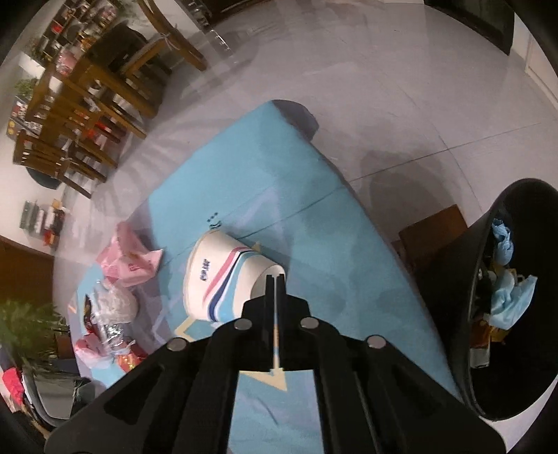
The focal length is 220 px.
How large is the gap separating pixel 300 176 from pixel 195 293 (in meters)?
0.147

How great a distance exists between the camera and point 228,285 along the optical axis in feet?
0.508

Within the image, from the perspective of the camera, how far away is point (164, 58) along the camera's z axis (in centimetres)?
141.7

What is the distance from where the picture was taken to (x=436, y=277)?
22.6cm

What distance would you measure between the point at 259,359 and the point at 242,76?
1.177 m

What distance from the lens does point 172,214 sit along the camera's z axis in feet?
0.884

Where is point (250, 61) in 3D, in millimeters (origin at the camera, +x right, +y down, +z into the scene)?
(-144, -924, 929)

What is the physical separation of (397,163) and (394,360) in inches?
21.88

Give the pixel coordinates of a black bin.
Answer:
(533, 195)

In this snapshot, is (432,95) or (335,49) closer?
(432,95)

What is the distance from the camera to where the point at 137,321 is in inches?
9.56

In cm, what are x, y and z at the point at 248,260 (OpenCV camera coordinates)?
(-2.1, 2.5, 16.1)

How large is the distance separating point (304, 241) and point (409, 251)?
0.642 ft

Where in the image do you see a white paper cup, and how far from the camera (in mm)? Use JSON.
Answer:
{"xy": [223, 275], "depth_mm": 160}

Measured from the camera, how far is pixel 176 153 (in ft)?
2.867

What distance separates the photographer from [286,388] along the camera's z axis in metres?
0.153

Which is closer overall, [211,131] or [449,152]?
[449,152]

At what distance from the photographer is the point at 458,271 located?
0.647 ft

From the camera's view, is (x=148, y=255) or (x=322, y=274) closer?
(x=322, y=274)
